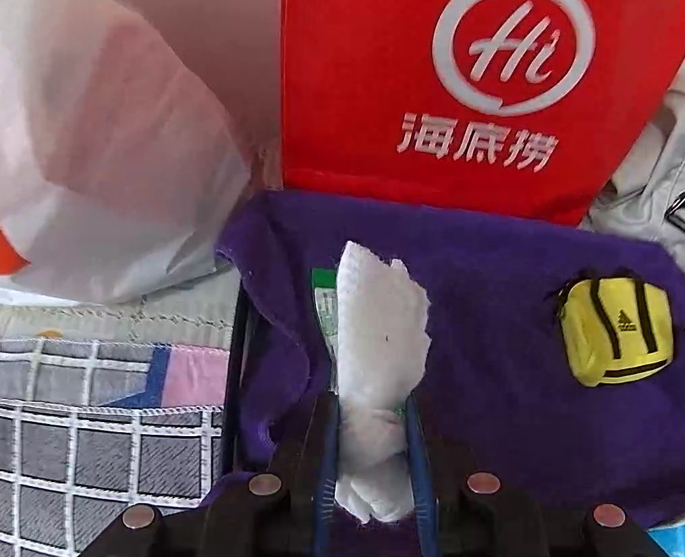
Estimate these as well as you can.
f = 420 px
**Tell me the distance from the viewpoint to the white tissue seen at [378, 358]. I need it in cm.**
12.2 cm

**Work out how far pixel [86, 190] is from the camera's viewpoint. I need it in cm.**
14.2 cm

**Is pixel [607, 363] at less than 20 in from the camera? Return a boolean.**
true

